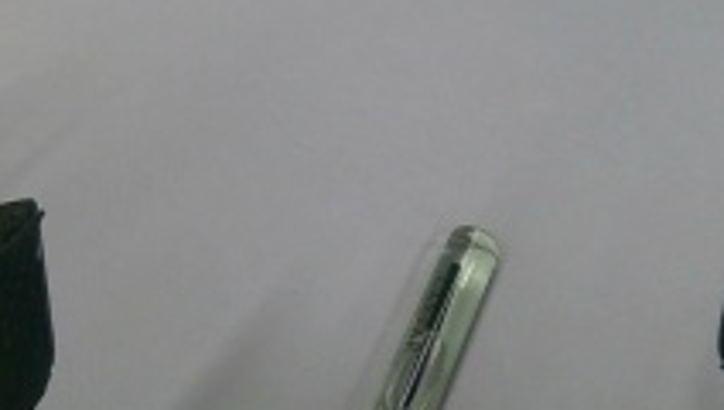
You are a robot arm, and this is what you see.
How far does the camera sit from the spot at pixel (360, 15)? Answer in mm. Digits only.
191
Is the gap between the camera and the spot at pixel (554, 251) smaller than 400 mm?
Yep
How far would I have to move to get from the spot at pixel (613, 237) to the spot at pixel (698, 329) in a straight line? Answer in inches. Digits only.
0.9
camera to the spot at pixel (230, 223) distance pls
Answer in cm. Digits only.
15.5
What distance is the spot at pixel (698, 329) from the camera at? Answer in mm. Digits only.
147
